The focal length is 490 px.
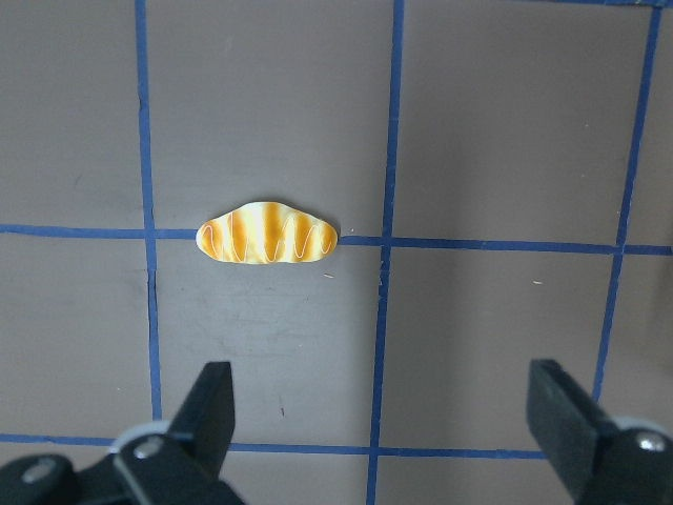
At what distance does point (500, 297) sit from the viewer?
1.689ft

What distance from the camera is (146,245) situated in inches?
19.68

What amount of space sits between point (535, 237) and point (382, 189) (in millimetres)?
165

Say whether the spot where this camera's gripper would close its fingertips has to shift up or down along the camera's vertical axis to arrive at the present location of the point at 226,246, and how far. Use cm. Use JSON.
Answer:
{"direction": "up", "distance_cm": 4.3}

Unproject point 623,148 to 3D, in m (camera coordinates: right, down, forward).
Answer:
(0.273, -0.100, 0.483)

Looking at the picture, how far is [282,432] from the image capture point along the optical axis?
54.7 cm

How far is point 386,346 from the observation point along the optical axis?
52.5cm

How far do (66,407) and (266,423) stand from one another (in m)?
0.219

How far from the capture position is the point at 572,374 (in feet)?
1.752

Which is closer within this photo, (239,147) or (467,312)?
(239,147)

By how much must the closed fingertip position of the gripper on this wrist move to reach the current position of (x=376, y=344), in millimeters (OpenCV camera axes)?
(22, 61, 366)

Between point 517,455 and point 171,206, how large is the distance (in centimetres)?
46.4

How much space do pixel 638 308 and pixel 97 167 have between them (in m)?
0.573

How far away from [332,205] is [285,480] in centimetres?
31.8

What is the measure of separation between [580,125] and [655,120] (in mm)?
73

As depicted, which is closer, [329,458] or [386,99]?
[386,99]

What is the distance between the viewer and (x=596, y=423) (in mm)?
109

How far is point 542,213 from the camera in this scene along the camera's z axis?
1.627ft

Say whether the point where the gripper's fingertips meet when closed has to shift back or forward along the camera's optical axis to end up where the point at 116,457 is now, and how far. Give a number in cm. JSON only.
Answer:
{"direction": "back", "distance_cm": 6.3}

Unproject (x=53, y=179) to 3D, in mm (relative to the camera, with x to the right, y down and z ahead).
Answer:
(-289, -71, 485)

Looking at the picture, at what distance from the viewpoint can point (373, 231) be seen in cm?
49.9

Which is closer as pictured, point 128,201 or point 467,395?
point 128,201

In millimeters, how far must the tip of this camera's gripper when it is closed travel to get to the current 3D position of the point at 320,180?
348

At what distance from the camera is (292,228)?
0.469 m

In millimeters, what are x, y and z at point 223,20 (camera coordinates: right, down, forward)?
(-113, -213, 455)
